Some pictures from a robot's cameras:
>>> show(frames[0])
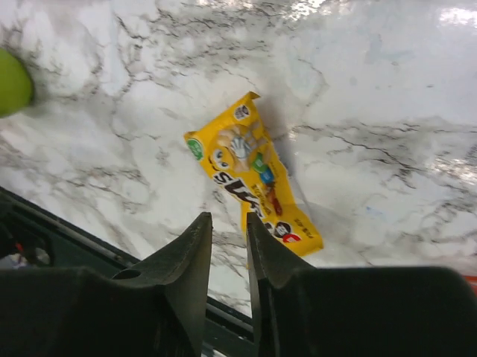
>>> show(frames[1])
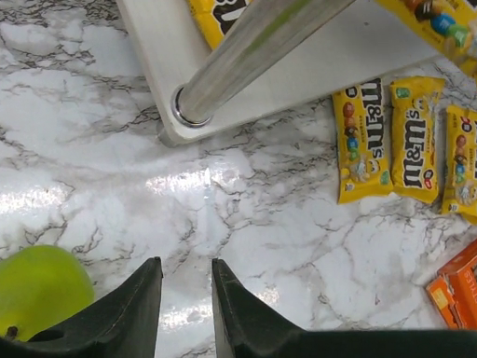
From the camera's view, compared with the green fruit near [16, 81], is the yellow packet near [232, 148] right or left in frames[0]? right
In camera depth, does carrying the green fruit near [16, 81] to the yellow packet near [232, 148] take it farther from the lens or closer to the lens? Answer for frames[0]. closer
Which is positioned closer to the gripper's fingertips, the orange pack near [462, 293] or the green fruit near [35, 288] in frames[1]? green fruit
